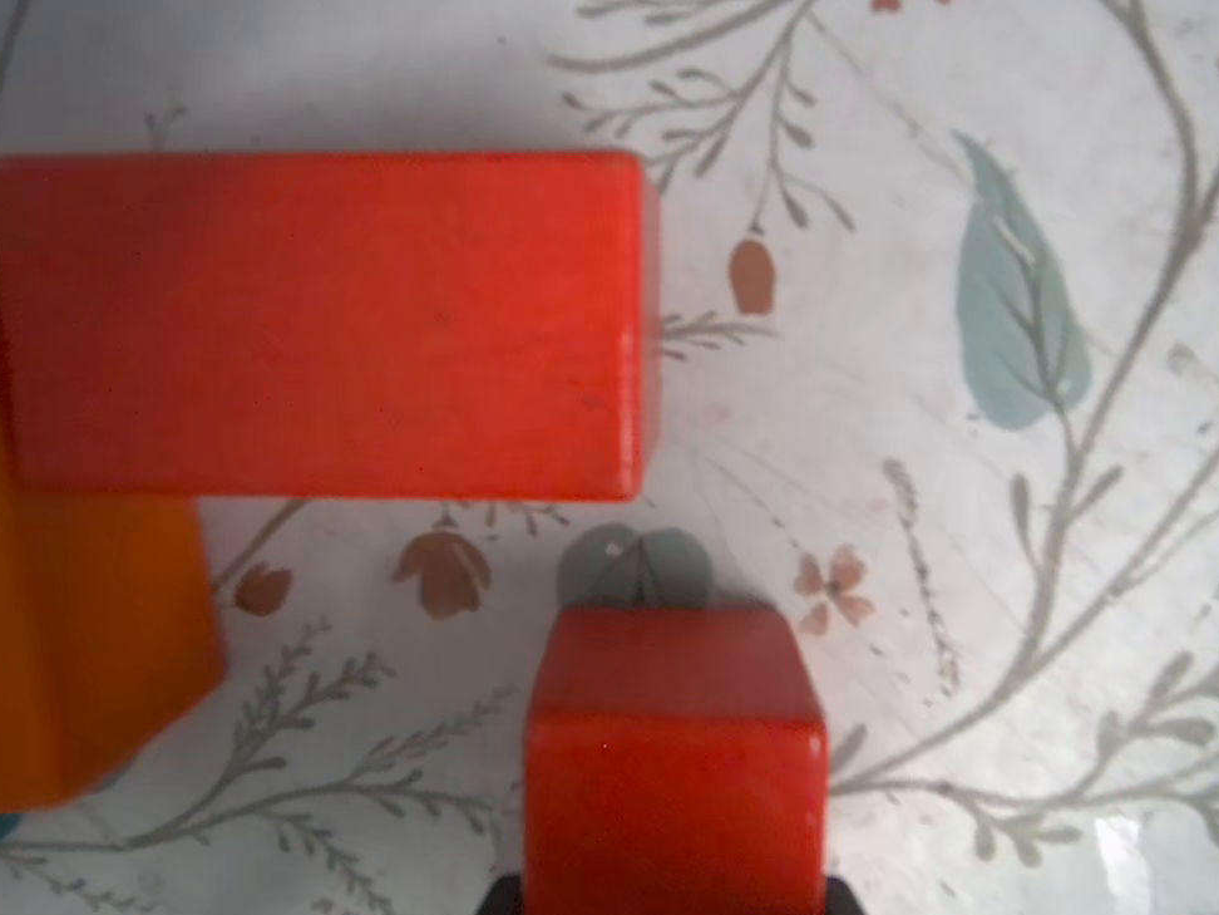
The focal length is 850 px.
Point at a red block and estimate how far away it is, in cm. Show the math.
Position in the image: (671, 759)
Endpoints: (522, 898), (824, 902)
Size in the image = √((824 − 522)² + (902 − 898)²) = 302 px
Real size ≈ 2.9 cm
Depth = focal length × real size / size in the image = 850 × 2.9 / 302 = 8.2 cm
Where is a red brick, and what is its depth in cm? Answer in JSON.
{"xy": [319, 326], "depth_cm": 7.6}
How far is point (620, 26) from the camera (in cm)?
9.7
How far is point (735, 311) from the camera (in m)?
0.101
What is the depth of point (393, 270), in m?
0.074
